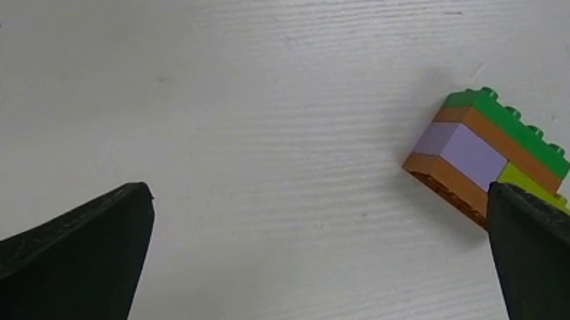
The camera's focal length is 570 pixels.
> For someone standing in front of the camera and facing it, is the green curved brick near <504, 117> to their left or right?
left
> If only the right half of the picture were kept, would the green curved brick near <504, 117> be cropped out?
no
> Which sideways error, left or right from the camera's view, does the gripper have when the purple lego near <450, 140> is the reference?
left
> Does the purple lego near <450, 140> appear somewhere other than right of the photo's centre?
no
